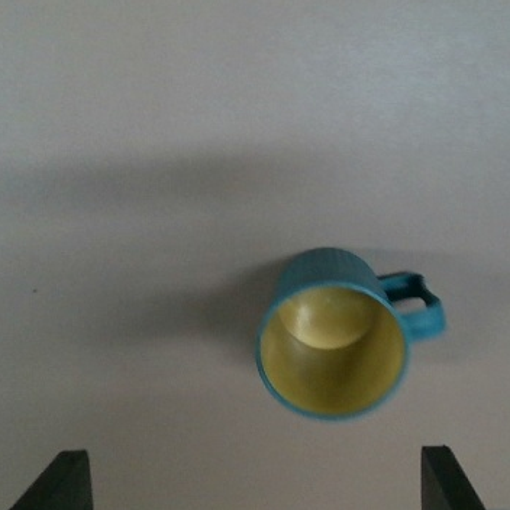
Sliding the small handle at (x=426, y=322) straight sideways in the image until it meets the cup at (x=336, y=339), which direction would it travel: left or right?

Left.

Rotate the picture so its left edge becomes the top. Is the cup at (x=336, y=339) now below or above the small handle at (x=426, y=322)?

Above.

